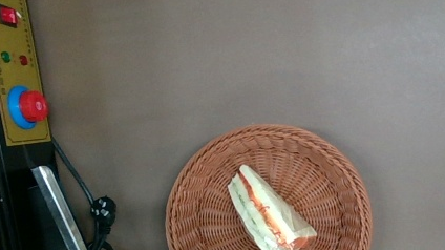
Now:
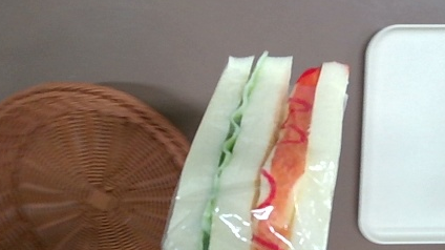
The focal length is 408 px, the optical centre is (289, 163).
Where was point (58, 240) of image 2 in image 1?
out of view
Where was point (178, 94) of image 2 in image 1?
[335, 134]
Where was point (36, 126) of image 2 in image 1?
[225, 161]
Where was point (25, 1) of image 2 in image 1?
[225, 67]
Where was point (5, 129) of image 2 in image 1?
[209, 162]
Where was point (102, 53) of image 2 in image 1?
[278, 104]
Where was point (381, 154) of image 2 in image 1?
out of view
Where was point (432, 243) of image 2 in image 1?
out of view
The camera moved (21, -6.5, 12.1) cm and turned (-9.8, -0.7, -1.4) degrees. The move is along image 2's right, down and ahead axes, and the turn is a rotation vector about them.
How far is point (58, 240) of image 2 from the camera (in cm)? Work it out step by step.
Same point in image 1: out of view, so can't triangulate
Estimated depth ≈ 52.3 cm
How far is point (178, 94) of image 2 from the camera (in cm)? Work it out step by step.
Same point in image 1: (335, 134)
Lens distortion: small
Without the rotation = (335, 134) rotated by (9.8, 0.7, 1.4) degrees = (343, 63)
Shift in x = 343 - 178 = 165 px
Pixels from centre = 343 - 289 = 54 px
Depth = (focal length * move right - pixels from centre * move ahead) / shift = (408 * 21 - 54 * 12.1) / 165 = (8568 - 653.4) / 165 = 7914.6 / 165 = 48.0 cm
